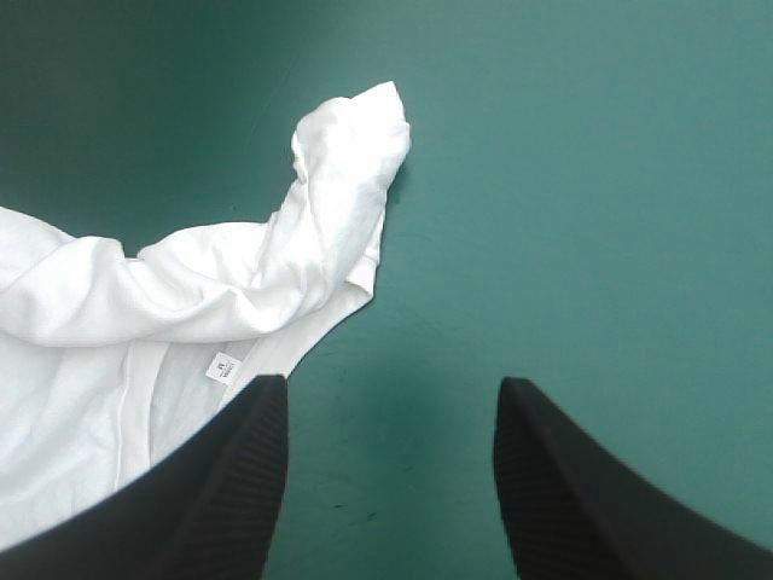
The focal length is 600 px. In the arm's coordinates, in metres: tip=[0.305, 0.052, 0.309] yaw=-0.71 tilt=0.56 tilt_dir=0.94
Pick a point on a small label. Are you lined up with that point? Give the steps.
Small label: at (222, 366)
Where the gripper would land: (403, 396)
Offset right in the picture: about -0.102 m
Offset up in the picture: about 0.015 m
Picture right, in the arm's axes = (cos(yaw), sin(yaw)) = (cos(-0.71), sin(-0.71)) = (0.758, -0.652)
Picture up, in the arm's axes = (-sin(yaw), cos(yaw)) = (0.652, 0.758)
Move = offset right * picture right + offset up * picture up = -0.102 * (0.758, -0.652) + 0.015 * (0.652, 0.758) = (-0.068, 0.078) m
Target = tip + move = (0.305, 0.052) + (-0.068, 0.078) = (0.237, 0.130) m
Length of the move = sqrt((-0.068)^2 + 0.078^2) = 0.103 m
Lined up (within 0.02 m)? 0.103 >= 0.02, so no
